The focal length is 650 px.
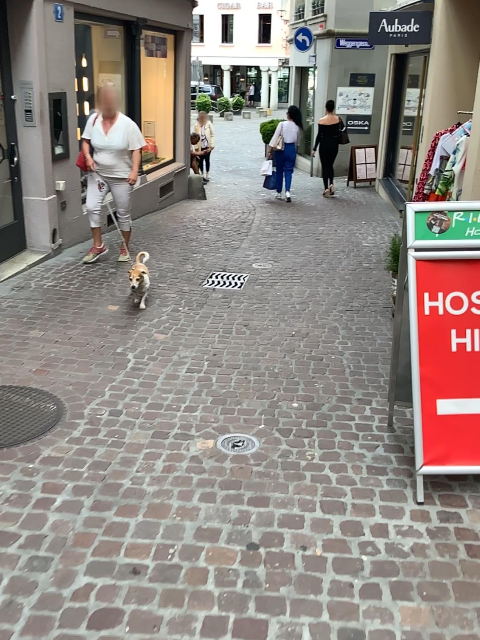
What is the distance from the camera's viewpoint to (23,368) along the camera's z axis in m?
3.86

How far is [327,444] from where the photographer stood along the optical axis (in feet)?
10.2

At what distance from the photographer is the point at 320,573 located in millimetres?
2224

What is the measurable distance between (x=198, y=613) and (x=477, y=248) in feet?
5.64

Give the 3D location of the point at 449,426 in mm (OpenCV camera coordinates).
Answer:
(852, 432, 2670)

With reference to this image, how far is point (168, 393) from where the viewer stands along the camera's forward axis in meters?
3.65

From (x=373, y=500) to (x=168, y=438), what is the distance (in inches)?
40.3

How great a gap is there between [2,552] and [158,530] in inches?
21.7

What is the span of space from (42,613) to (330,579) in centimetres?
92

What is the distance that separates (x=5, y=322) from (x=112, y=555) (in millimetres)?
2659

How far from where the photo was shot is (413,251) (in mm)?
2655

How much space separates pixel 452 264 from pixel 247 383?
1529mm

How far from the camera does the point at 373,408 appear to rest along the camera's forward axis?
11.4ft

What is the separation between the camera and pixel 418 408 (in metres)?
2.65

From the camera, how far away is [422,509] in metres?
2.57

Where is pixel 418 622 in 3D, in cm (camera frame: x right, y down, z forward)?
(54, 91, 200)

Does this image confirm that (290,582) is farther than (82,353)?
No

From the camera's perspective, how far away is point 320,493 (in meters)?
2.69

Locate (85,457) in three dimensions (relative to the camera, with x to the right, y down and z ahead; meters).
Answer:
(-0.70, 0.62, 2.95)
